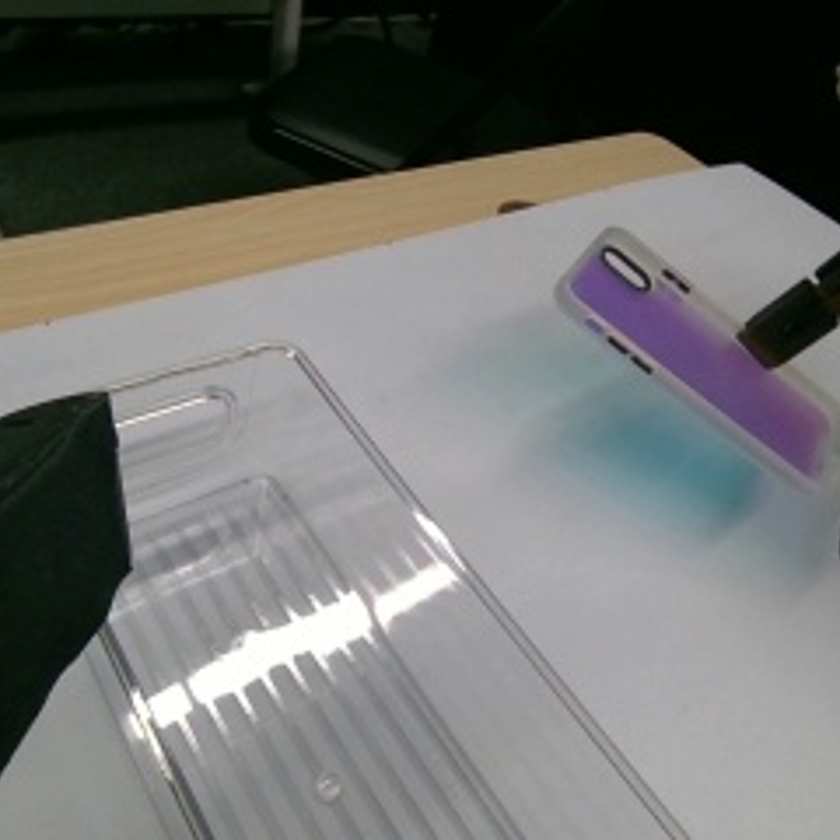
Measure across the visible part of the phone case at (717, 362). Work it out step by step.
Physical size: about 14.8 cm
Opposite edges: (581, 260), (838, 454)
Apparent size = sqrt((838 - 581)^2 + (454 - 260)^2) = 322 px
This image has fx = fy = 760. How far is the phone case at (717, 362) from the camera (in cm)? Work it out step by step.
Depth = focal length * physical size / apparent size = 760 * 14.8 / 322 = 34.9 cm
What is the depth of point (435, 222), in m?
0.530
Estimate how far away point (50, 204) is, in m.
1.412
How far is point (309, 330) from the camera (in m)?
0.393
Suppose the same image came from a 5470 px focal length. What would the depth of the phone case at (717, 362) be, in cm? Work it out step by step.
Depth = focal length * physical size / apparent size = 5470 * 14.8 / 322 = 251.4 cm
